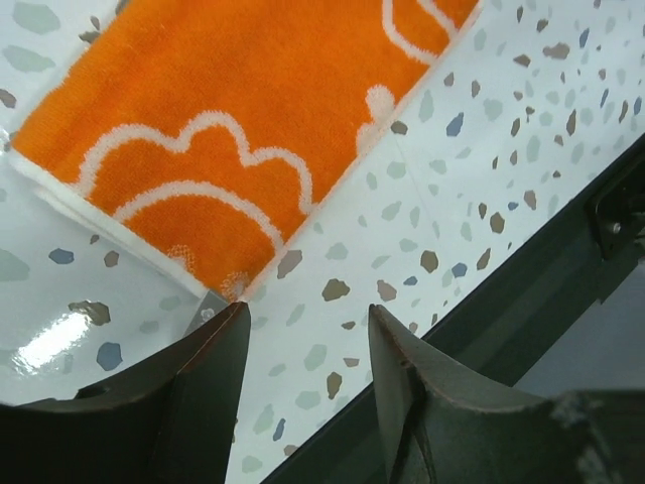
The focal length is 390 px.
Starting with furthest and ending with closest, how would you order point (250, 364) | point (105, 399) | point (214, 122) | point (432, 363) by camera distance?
point (250, 364) > point (214, 122) > point (432, 363) > point (105, 399)

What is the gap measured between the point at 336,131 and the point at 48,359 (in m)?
0.18

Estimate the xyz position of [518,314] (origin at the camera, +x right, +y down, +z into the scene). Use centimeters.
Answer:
(16.5, 6.0, 34.0)

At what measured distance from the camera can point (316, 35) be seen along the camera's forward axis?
0.20 meters

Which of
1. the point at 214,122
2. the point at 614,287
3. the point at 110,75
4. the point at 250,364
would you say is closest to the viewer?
the point at 110,75

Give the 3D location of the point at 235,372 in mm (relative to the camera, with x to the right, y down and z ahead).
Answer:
(-29, 40, 122)

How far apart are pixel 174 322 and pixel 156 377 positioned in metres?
0.14

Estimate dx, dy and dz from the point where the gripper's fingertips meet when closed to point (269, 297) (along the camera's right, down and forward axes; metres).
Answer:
(-0.028, 0.007, 0.088)

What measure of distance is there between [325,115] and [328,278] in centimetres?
10.1

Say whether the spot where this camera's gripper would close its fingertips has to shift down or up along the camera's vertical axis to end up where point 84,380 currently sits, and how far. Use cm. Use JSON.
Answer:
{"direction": "down", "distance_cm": 4.5}

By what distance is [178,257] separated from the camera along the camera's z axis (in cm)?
18.9

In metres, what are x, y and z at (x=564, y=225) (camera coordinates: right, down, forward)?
(0.211, -0.018, 0.348)

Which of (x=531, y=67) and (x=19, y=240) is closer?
(x=19, y=240)

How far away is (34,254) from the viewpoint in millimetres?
179

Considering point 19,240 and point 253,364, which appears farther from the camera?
point 253,364

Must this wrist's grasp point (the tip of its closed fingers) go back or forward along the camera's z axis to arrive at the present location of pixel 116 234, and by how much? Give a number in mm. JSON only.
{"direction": "forward", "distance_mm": 24}

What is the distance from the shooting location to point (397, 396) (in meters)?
0.09

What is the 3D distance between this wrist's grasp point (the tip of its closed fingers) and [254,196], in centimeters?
7.7

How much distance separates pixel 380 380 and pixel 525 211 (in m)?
0.27

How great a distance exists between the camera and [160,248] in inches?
7.25

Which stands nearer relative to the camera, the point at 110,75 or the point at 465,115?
the point at 110,75

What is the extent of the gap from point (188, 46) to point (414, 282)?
204 mm

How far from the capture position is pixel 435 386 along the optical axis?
0.07 meters

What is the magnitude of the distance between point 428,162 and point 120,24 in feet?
0.63

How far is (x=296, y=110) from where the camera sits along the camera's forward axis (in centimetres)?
20.1

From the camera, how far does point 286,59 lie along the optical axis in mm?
195

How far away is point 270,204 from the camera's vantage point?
20.3 cm
